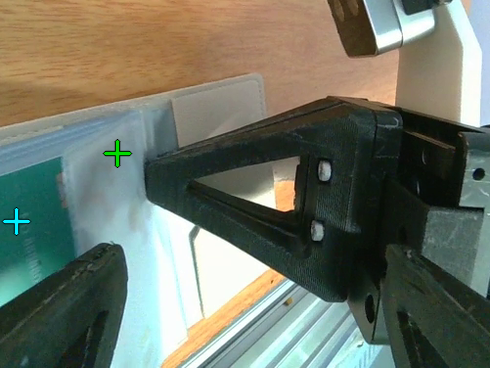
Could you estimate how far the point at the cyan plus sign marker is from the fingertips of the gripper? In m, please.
0.070
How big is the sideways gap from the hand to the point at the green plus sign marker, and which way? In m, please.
left 0.048
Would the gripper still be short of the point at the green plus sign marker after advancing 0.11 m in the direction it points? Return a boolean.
false
